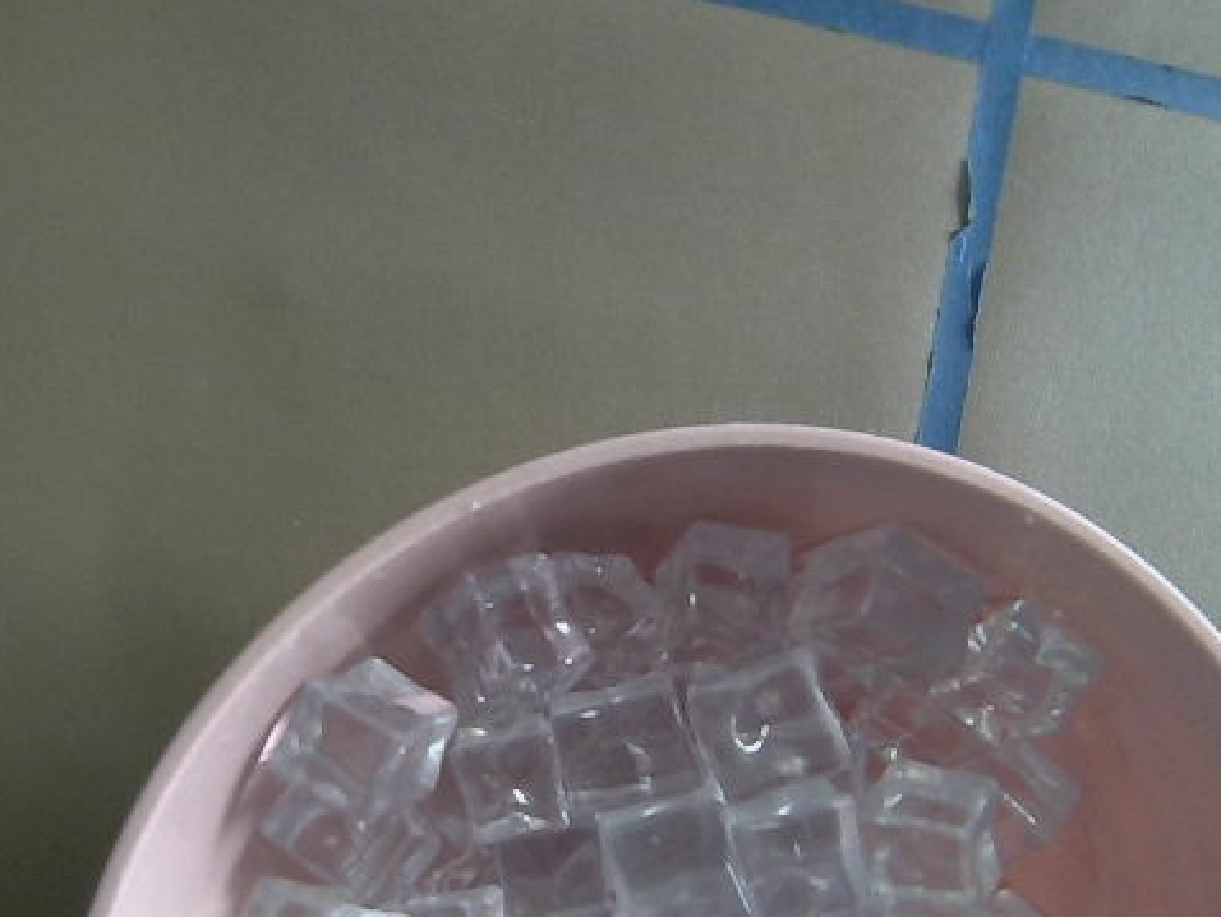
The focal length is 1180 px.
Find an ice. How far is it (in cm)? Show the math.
Location: (767, 731)
Edges: (698, 743), (828, 704)
Span in pixels = √((828 − 698)² + (743 − 704)²) = 136 px
Physical span ≈ 2.5 cm
Depth = focal length × physical span ÷ span in pixels = 1180 × 2.5 ÷ 136 = 21.7 cm
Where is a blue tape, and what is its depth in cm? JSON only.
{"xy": [1109, 72], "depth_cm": 28.4}
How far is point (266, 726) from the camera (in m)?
0.20
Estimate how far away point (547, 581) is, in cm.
21.9
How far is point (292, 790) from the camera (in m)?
0.21
